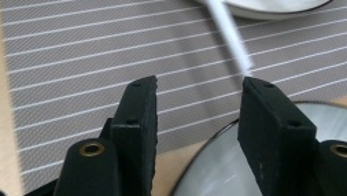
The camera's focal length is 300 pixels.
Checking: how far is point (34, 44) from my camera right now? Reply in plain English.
The camera sees point (34, 44) at a depth of 7.6 in.
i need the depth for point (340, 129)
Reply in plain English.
The photo places point (340, 129) at a depth of 6.6 in.
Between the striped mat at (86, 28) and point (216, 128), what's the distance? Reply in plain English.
As the crow flies, the striped mat at (86, 28) to point (216, 128) is 4.4 in.
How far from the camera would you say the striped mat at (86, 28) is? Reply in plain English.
In camera coordinates, the striped mat at (86, 28) has a depth of 8.1 in.
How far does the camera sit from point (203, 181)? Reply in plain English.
The depth of point (203, 181) is 5.6 in.
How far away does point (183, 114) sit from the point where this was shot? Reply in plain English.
Point (183, 114) has a depth from the camera of 7.4 in.
